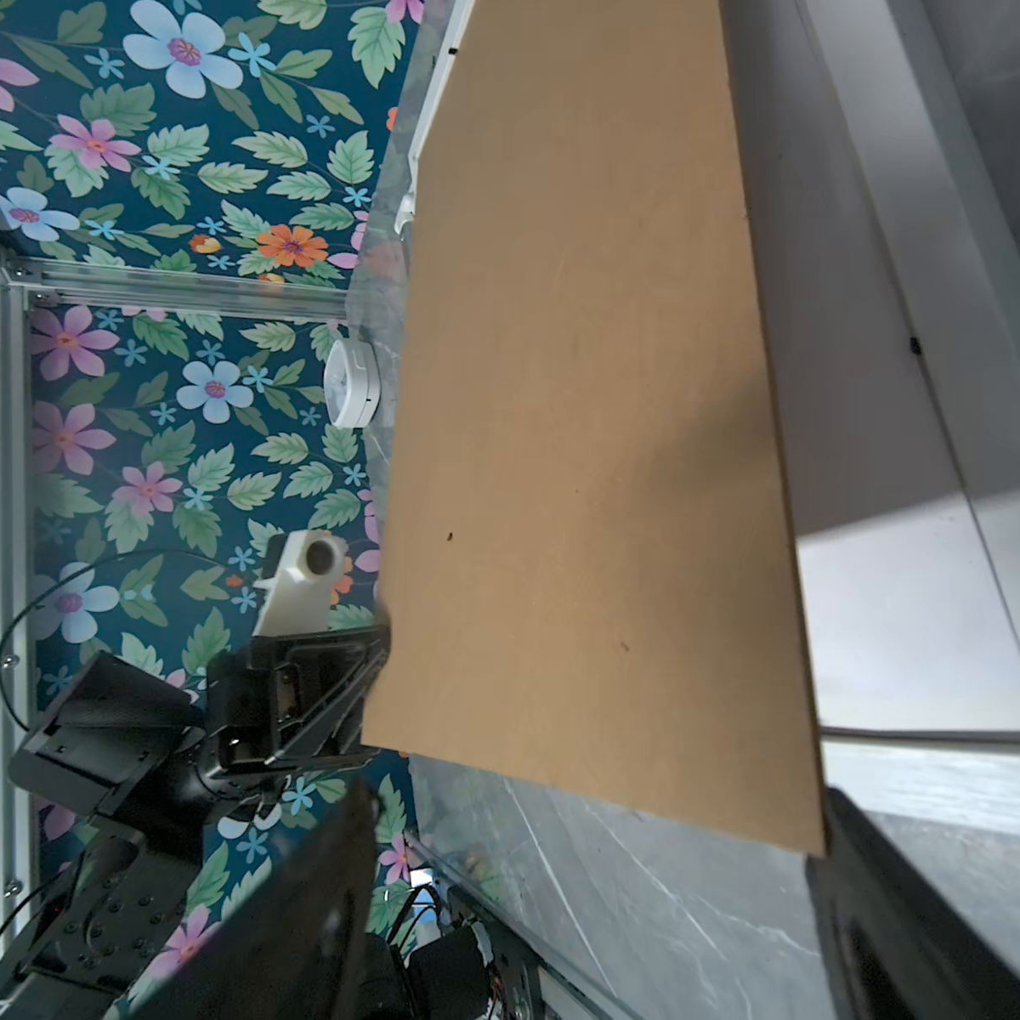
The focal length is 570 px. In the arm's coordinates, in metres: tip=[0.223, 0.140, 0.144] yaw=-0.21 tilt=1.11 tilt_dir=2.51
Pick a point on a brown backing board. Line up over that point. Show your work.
Brown backing board: at (597, 443)
Spot straight below the gripper: (693, 775)
Offset right in the image ≈ -0.050 m
Offset up in the image ≈ 0.058 m
Image right, in the arm's axes = (cos(yaw), sin(yaw)) = (cos(-0.21), sin(-0.21)) = (0.978, -0.208)
Image up, in the arm's axes = (-sin(yaw), cos(yaw)) = (0.208, 0.978)
Move = offset right · image right + offset up · image up = -0.050 · (0.978, -0.208) + 0.058 · (0.208, 0.978) = (-0.037, 0.067) m
Goal = tip + move = (0.223, 0.140) + (-0.037, 0.067) = (0.186, 0.207) m
Length of the move = √((-0.037)² + 0.067²) = 0.077 m
Already lined up (within 0.02 m)? 0.077 ≥ 0.02, so no
